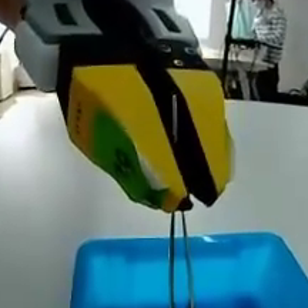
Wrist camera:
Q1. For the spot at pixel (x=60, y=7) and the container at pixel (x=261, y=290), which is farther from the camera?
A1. The container at pixel (x=261, y=290).

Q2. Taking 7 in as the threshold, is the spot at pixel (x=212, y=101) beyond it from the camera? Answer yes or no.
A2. No.

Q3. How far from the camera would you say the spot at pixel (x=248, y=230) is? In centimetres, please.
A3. 26.0 cm.

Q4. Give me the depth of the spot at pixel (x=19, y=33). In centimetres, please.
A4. 11.1 cm.

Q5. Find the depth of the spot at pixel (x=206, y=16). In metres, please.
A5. 3.827 m.

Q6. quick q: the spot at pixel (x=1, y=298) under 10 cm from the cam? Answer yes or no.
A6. No.

